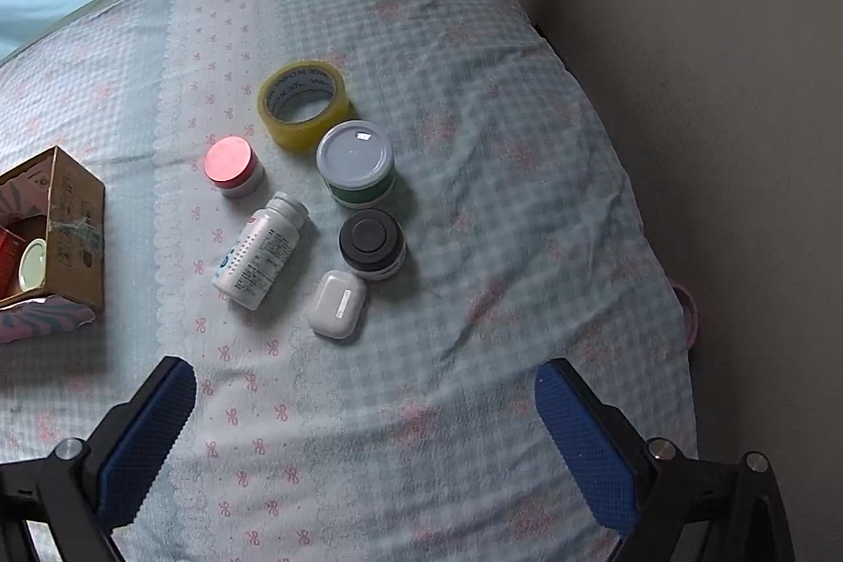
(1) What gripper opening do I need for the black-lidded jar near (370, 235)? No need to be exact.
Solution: About 5 cm.
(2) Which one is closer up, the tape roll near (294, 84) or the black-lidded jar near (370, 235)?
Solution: The black-lidded jar is in front.
